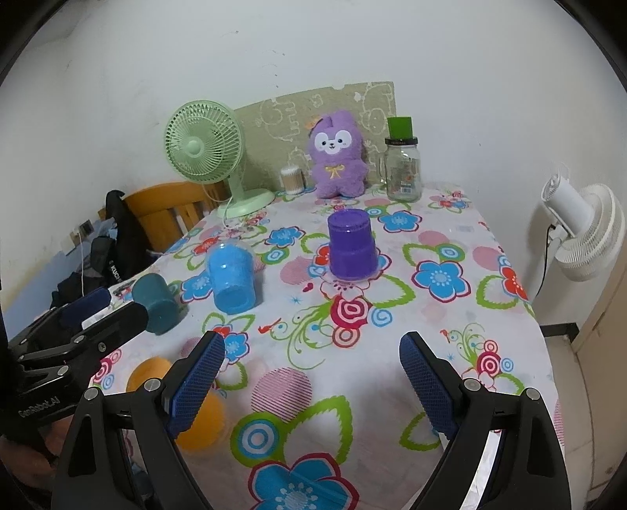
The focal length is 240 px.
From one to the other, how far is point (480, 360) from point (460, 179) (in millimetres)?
546

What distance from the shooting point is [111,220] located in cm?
86.8

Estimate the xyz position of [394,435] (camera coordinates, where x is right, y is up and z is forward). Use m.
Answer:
(0.066, -0.133, 0.151)

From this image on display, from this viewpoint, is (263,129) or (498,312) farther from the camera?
(263,129)

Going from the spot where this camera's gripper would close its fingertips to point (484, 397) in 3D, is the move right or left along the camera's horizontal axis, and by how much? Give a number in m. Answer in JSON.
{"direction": "right", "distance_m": 0.055}

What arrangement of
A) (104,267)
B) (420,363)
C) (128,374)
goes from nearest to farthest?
(420,363)
(128,374)
(104,267)

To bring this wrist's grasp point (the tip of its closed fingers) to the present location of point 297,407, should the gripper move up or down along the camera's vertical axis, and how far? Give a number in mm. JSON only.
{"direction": "down", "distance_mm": 87}

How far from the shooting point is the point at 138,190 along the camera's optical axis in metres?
0.841

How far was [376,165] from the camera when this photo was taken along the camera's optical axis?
1.950ft

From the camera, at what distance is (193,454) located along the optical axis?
154 mm

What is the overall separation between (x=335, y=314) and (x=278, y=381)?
0.328 feet

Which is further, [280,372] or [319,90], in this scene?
[319,90]

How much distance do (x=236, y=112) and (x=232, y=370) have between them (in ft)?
2.250

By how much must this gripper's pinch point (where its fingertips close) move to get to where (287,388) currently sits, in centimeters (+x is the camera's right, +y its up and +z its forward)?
(-2.4, -7.6, 7.8)

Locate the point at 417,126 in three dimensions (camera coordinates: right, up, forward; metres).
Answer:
(0.272, 0.362, 0.496)

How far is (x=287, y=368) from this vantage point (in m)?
0.226

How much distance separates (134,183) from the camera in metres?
0.822

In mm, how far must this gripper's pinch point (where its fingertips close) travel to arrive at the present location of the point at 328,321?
141

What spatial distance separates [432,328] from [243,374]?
0.204 m

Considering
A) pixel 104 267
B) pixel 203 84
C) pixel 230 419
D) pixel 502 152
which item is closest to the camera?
pixel 230 419

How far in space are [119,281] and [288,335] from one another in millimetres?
960

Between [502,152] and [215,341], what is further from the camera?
[502,152]

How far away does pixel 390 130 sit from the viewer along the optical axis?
42.2cm

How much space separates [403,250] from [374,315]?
14.0 cm

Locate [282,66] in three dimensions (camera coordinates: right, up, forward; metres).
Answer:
(-0.079, 0.540, 0.475)

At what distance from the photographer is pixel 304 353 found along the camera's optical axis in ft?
0.779

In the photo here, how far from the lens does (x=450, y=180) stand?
1.808 feet
